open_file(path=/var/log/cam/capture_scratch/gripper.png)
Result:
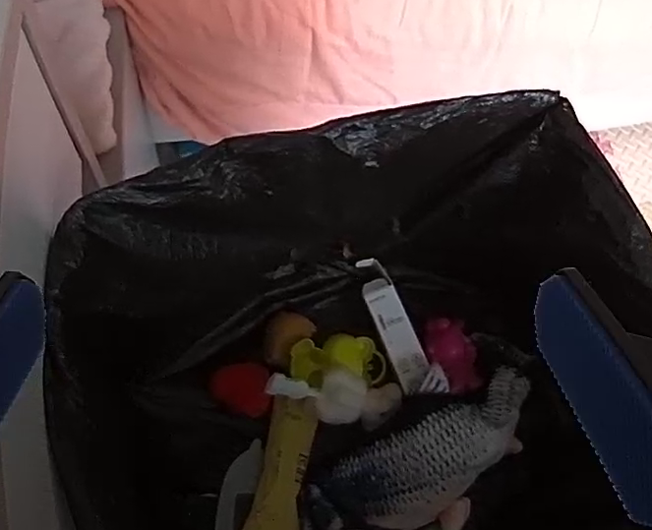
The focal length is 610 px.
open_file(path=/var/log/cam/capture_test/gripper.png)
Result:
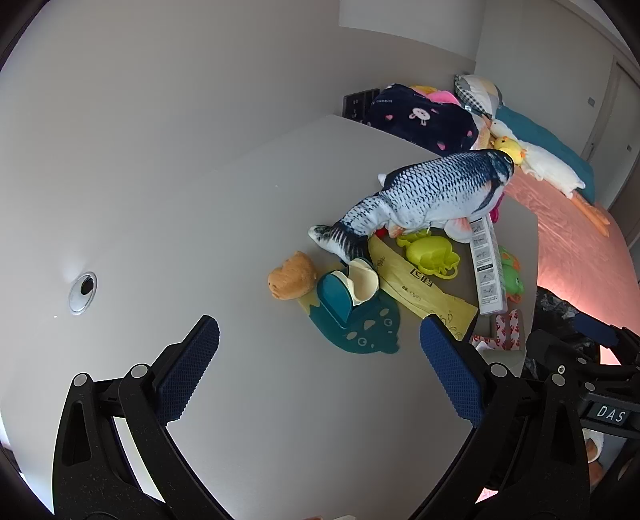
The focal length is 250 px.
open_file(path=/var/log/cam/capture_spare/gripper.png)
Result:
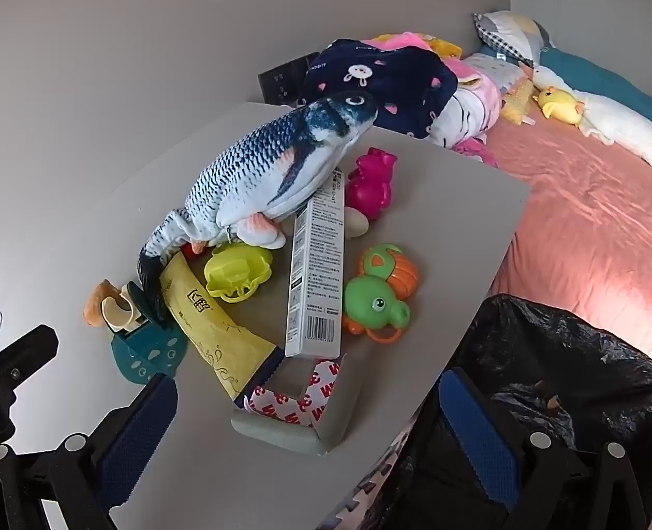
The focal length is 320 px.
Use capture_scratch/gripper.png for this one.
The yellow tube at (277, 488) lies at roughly 42 cm from the camera.
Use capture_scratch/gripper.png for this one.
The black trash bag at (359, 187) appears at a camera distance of 37 cm.
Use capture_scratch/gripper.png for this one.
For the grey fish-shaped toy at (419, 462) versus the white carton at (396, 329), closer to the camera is the grey fish-shaped toy.
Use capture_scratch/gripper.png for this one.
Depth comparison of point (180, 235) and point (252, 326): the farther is point (252, 326).
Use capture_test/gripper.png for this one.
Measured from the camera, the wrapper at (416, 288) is 21 cm away.
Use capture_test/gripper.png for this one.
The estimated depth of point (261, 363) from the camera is 19 cm.
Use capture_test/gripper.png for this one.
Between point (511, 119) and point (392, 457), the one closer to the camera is point (392, 457).
